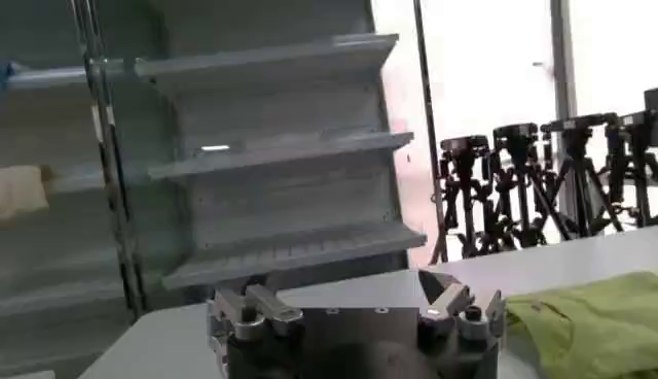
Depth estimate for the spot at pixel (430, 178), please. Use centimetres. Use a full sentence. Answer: The z-distance from the camera to the spot at pixel (430, 178) is 159.9 centimetres.
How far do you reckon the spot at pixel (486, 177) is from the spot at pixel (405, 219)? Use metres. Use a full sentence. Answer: The spot at pixel (405, 219) lies at a distance from the spot at pixel (486, 177) of about 0.465 metres.
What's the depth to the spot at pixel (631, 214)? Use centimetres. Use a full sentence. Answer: From where the picture was taken, the spot at pixel (631, 214) is about 142.5 centimetres away.
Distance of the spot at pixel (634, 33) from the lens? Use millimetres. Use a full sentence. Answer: The spot at pixel (634, 33) has a depth from the camera of 1887 millimetres.
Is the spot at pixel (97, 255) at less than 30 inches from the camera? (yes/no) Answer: No.
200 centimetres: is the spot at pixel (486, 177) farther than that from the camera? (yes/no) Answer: No.
